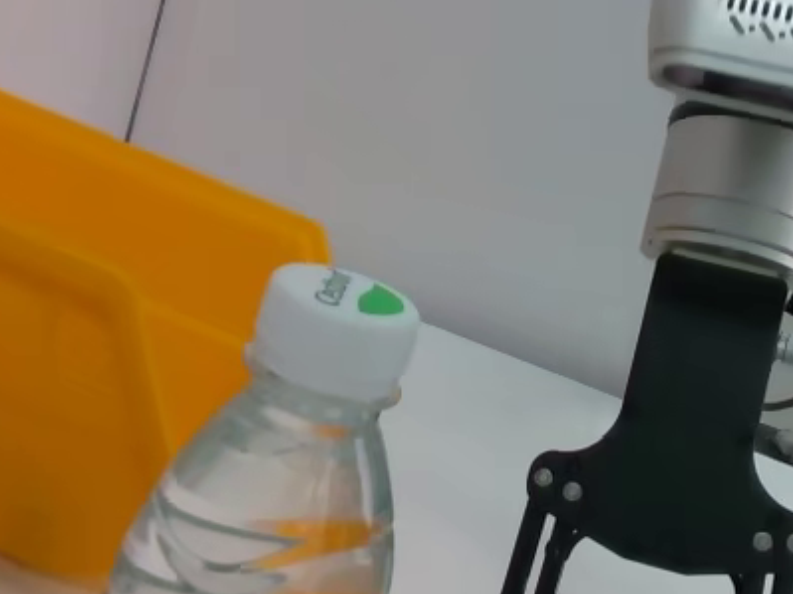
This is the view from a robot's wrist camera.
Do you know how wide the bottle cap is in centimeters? 3.0 cm
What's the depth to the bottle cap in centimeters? 23.0 cm
